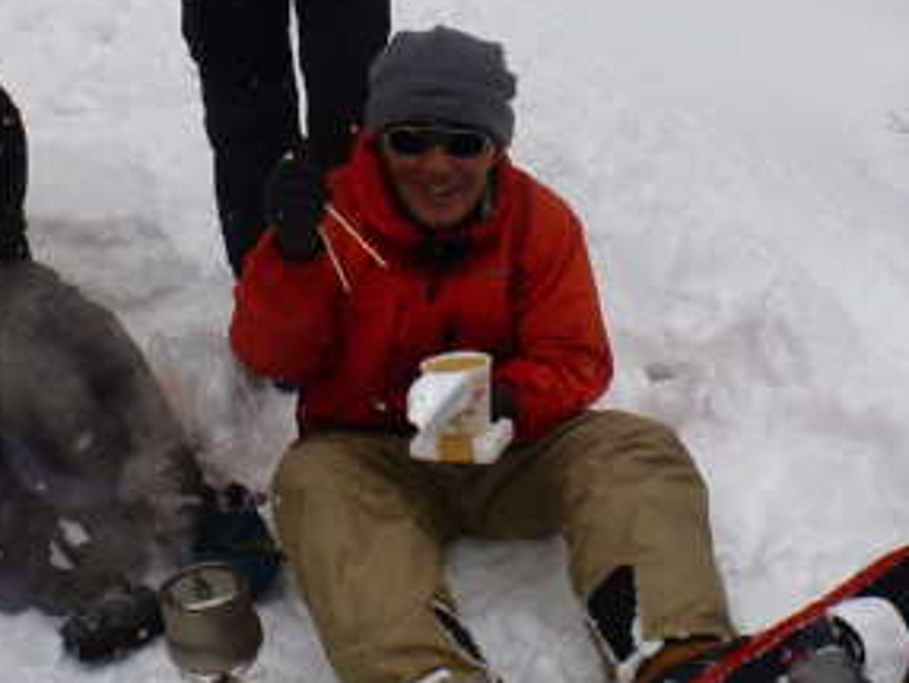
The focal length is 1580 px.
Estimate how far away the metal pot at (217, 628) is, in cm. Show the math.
Opposite edges: (209, 561), (209, 680)
Real span ≈ 24.4 cm
Span in pixels = 680 - 561 = 119 px
Depth = focal length * real span / span in pixels = 1580 * 24.4 / 119 = 324.0 cm
